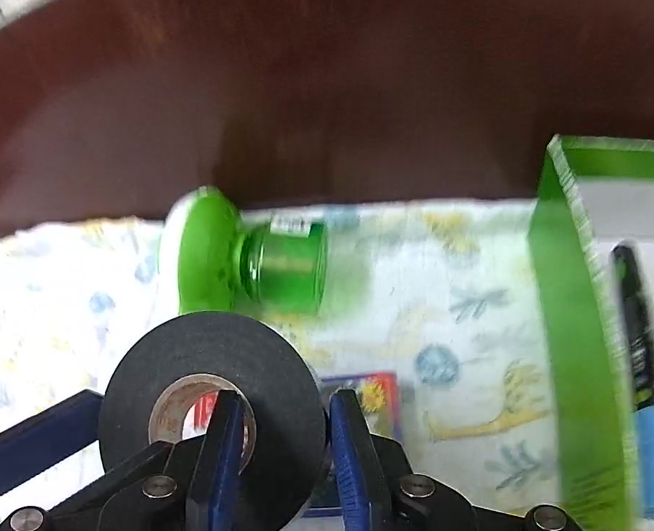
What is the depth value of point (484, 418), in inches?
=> I'd say 7.0 inches.
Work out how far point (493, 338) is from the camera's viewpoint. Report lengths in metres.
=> I'd estimate 0.198 metres.
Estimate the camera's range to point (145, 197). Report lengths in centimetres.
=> About 23.4 centimetres from the camera.
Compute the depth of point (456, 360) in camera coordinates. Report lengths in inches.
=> About 7.7 inches from the camera.
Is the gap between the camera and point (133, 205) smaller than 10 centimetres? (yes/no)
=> no
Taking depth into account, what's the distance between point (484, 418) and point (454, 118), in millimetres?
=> About 131 millimetres apart.
